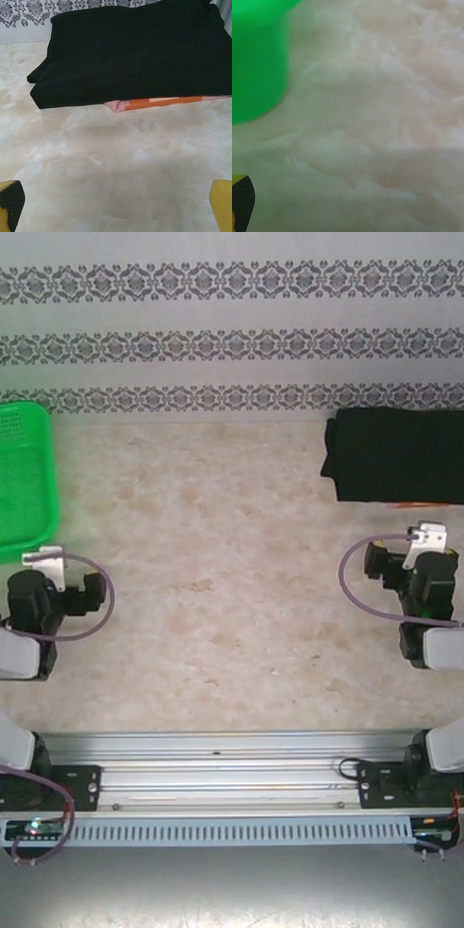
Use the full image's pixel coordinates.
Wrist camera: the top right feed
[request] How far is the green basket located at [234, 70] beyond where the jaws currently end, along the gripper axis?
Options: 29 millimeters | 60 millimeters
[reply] 29 millimeters
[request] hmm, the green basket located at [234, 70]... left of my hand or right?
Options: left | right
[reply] left
